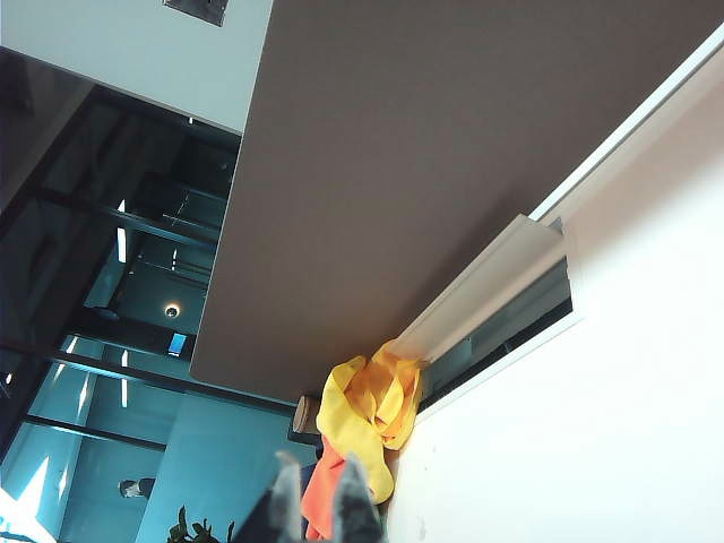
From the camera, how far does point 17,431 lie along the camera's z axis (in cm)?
402.4

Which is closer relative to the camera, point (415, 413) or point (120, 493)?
point (415, 413)

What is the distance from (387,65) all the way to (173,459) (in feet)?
10.042

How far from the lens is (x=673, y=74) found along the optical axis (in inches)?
16.68

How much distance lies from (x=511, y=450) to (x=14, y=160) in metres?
3.657

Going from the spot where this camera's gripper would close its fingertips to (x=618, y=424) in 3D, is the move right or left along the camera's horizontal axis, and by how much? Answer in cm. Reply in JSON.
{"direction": "right", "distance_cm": 20.0}

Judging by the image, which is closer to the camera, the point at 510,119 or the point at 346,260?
the point at 510,119

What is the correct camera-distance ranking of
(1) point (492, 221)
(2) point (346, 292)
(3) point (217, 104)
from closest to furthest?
(1) point (492, 221), (2) point (346, 292), (3) point (217, 104)

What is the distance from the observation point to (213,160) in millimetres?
5537

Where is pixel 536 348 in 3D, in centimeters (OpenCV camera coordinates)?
(16.9, 8.0, 51.9)

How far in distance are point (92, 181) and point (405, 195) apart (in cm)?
468.7

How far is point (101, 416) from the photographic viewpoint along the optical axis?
433.3 centimetres

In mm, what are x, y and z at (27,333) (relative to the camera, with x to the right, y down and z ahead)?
(-2752, 511, 4173)

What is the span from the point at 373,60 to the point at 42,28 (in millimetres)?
1980

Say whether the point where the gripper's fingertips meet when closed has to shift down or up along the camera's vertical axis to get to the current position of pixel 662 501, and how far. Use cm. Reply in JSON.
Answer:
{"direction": "down", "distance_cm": 11.6}

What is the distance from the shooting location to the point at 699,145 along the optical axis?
1.307 ft

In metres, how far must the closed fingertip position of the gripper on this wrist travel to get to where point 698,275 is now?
0.364

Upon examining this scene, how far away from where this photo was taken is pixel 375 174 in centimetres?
54.3

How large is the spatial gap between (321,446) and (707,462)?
0.770 meters

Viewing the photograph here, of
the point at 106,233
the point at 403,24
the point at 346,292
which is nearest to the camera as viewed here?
the point at 403,24

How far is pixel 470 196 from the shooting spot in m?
0.556

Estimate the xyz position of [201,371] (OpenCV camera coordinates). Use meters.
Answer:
(-0.333, 0.203, 1.031)

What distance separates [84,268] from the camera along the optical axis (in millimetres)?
4966

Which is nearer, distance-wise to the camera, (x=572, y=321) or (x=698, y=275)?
(x=698, y=275)

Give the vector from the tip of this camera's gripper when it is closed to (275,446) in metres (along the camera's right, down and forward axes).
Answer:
(-0.553, 1.029, 3.020)

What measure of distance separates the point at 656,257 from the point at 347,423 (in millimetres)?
507

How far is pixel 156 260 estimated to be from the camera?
215.48 inches
